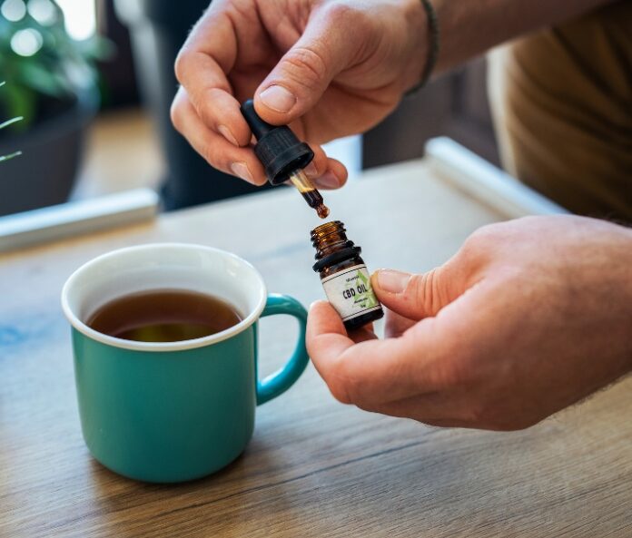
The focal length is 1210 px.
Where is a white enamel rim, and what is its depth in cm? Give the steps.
Pixel: (162, 345)
Endpoints: (62, 307), (265, 301)
Size in pixels = sqrt((265 - 62)^2 + (307 - 301)^2) = 203 px
Physical size ≈ 8.3 cm
Depth = focal length * physical size / size in pixels = 1210 * 8.3 / 203 = 49.5 cm
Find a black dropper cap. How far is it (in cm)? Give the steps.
Pixel: (276, 146)
Endpoints: (242, 104), (295, 171)
Size in pixels = sqrt((295 - 242)^2 + (171 - 104)^2) = 85 px
Physical size ≈ 3.8 cm
Depth = focal length * physical size / size in pixels = 1210 * 3.8 / 85 = 54.1 cm
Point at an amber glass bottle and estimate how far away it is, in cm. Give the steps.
Pixel: (344, 276)
Endpoints: (322, 224), (365, 324)
Size in pixels = sqrt((365 - 322)^2 + (324 - 224)^2) = 109 px
Physical size ≈ 4.6 cm
Depth = focal length * physical size / size in pixels = 1210 * 4.6 / 109 = 51.1 cm
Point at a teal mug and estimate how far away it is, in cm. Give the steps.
Pixel: (172, 377)
Endpoints: (158, 481), (189, 245)
Size in pixels = sqrt((189 - 158)^2 + (481 - 245)^2) = 238 px
Physical size ≈ 10.1 cm
Depth = focal length * physical size / size in pixels = 1210 * 10.1 / 238 = 51.3 cm
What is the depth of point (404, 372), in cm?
47.1
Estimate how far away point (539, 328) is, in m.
0.467
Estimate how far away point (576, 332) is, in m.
0.472
